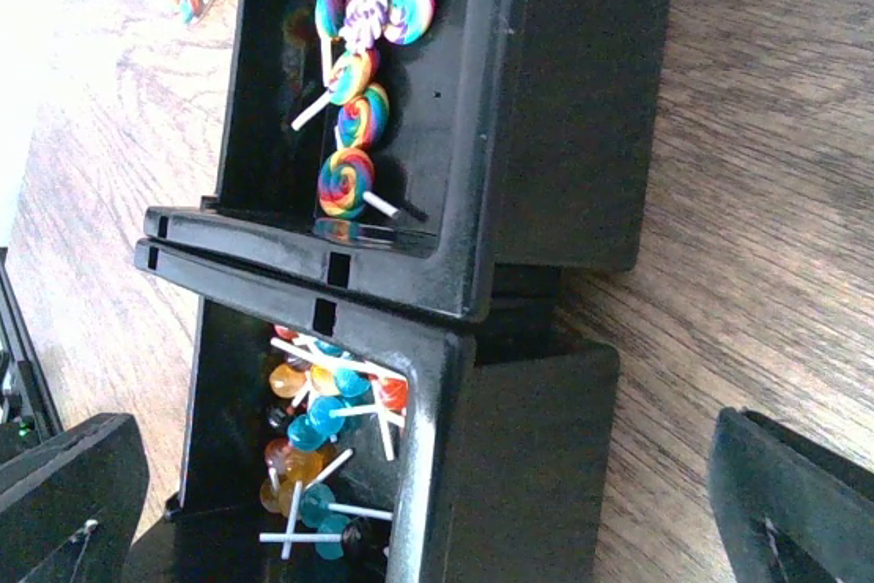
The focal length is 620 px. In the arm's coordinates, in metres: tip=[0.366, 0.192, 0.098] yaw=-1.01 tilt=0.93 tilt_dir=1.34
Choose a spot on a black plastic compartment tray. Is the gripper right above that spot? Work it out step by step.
Black plastic compartment tray: at (501, 462)
Spot straight below the gripper: (452, 443)
Offset right in the image ≈ -0.011 m (measured in the arm's xy plane; from this camera angle, the point appears right of the landing spot)
Offset up in the image ≈ -0.008 m
Image right, in the arm's axes = (cos(yaw), sin(yaw)) = (cos(-1.01), sin(-1.01)) = (0.532, -0.847)
Image up, in the arm's axes = (-sin(yaw), cos(yaw)) = (0.847, 0.532)
Move = offset right × image right + offset up × image up = -0.011 × (0.532, -0.847) + (-0.008) × (0.847, 0.532) = (-0.013, 0.005) m
New position = tip + move = (0.366, 0.192) + (-0.013, 0.005) = (0.353, 0.197) m
Length of the move = √((-0.013)² + 0.005²) = 0.014 m
Lined up (within 0.02 m)? 0.014 < 0.02, so yes
